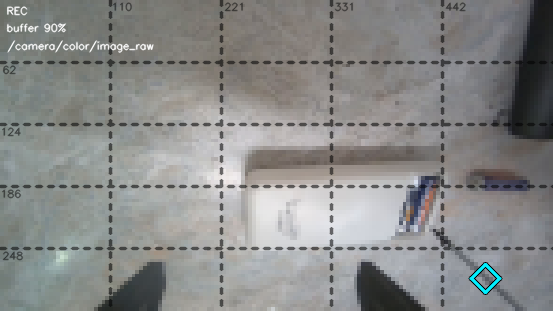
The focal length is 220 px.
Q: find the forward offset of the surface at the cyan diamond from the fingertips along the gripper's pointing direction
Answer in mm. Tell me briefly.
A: 73 mm or so.
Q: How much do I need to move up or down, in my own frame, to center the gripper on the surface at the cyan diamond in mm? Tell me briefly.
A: Should be 111 mm down.
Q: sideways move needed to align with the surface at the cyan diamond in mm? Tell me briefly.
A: My estimate is 215 mm right.
